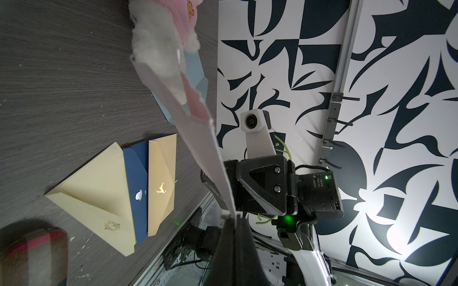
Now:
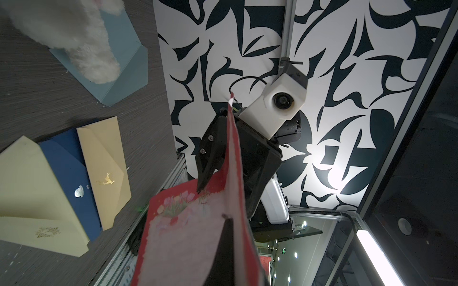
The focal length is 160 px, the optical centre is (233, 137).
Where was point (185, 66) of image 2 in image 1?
[236, 95]
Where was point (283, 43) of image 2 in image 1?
[336, 79]
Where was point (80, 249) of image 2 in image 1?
[128, 249]
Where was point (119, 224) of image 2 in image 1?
[160, 233]
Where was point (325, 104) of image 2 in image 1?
[386, 146]
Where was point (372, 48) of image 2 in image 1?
[452, 87]
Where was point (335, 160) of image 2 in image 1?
[399, 215]
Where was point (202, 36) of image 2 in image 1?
[255, 70]
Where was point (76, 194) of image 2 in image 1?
[137, 197]
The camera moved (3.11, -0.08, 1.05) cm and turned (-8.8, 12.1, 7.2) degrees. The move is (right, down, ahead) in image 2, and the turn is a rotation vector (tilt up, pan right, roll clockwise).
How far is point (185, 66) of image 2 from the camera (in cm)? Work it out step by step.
Match in image 1: (236, 95)
Lens distortion: small
Without the rotation = (236, 95) rotated by (8.8, -12.1, -7.2) degrees = (194, 68)
Disparity in x = 194 - 185 = 9 px, too small to triangulate
Depth by eye: about 63.9 cm
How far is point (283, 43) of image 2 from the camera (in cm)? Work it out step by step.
Match in image 1: (336, 79)
Lens distortion: small, but non-square pixels can throw off triangulation
Depth by eye: about 55.6 cm
